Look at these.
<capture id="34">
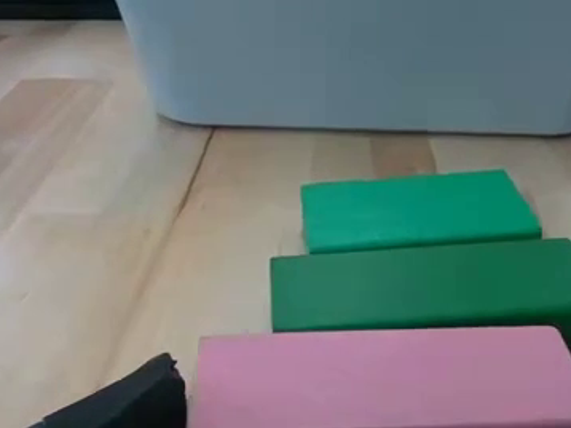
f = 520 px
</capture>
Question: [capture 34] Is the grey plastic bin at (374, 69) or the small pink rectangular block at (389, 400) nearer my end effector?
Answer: small pink rectangular block

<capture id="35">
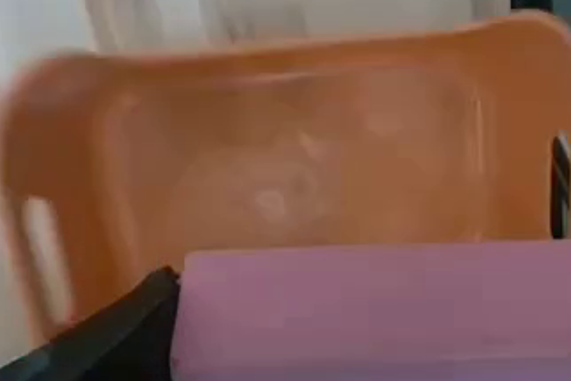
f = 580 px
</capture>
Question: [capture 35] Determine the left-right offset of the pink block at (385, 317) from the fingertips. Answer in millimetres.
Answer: left by 3

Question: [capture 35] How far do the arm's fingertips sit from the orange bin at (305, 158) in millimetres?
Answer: 166

